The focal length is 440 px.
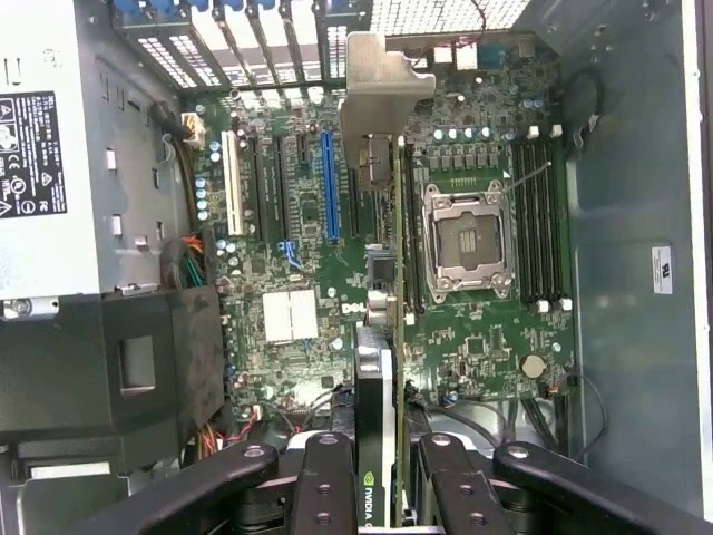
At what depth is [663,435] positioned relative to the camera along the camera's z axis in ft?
0.931

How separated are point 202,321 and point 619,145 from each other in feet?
1.086

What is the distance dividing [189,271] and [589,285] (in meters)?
0.331

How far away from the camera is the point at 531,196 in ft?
1.277

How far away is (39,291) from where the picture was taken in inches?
9.28

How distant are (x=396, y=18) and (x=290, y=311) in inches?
9.71

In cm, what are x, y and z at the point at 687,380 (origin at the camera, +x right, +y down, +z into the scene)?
(19.6, 6.3, 25.5)

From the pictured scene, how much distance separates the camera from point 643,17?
272 mm

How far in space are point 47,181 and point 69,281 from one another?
56 mm

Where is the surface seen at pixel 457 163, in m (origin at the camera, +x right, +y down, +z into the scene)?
(0.089, -0.096, 0.385)

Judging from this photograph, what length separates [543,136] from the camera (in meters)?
0.384

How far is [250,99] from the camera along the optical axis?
1.259 feet

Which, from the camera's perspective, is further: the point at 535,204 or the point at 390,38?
the point at 535,204

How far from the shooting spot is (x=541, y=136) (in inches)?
15.13

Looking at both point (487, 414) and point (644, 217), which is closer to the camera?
point (644, 217)

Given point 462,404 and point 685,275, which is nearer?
point 685,275

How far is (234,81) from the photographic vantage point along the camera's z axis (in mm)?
368

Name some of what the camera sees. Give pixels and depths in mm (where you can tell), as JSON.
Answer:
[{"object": "CPU socket", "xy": [462, 241], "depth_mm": 388}, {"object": "gpu", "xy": [378, 389]}]
